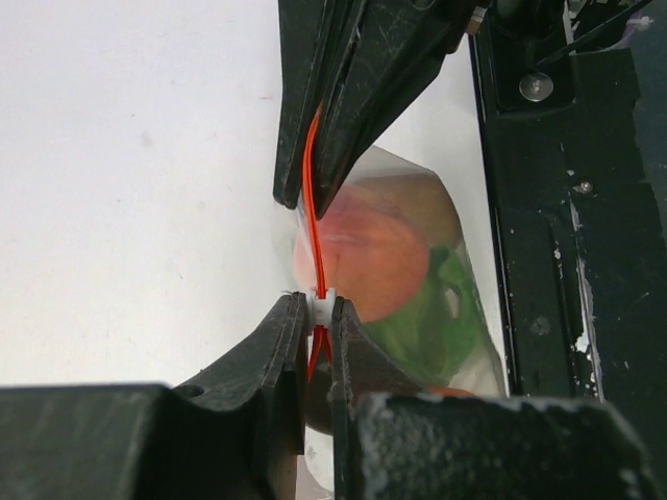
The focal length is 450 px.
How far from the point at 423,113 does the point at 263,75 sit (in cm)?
17.7

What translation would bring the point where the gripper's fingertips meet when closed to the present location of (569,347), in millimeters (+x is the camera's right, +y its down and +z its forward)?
(204, 64, 230)

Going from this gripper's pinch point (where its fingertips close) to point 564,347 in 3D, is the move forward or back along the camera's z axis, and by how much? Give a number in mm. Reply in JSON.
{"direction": "forward", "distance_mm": 230}

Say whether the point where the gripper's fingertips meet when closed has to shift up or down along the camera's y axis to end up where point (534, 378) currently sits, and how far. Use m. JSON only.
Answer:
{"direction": "down", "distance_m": 0.091}

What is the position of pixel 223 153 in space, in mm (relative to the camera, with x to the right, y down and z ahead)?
(-115, -101, 475)

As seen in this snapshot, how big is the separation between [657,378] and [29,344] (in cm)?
58.9

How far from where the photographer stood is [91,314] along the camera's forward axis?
1.516 ft

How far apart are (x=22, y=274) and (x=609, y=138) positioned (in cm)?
60.6

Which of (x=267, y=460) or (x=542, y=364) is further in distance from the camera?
(x=542, y=364)

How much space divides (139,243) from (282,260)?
15.7 cm

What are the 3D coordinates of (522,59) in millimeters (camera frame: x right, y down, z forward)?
(182, -183, 433)

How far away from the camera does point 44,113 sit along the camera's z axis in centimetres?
52.6

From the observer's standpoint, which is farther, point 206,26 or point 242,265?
point 206,26

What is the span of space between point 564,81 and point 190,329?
0.430 meters

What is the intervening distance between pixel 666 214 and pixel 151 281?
1.581 feet

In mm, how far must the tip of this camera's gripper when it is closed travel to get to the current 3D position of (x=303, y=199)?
37

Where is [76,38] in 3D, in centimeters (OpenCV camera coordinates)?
(-30.8, -25.4, 54.0)

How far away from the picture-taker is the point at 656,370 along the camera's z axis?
1.188 ft

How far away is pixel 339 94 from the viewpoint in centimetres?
13.6

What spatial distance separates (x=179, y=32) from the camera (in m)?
0.516

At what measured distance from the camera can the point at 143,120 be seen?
500mm

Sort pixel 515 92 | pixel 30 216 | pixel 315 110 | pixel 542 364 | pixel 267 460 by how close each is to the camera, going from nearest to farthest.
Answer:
1. pixel 267 460
2. pixel 315 110
3. pixel 542 364
4. pixel 515 92
5. pixel 30 216

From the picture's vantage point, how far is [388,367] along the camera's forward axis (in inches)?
3.39

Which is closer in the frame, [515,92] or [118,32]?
[515,92]

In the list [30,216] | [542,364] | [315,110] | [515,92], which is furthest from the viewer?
[30,216]

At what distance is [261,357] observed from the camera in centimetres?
9.1

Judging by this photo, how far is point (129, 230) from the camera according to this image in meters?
0.475
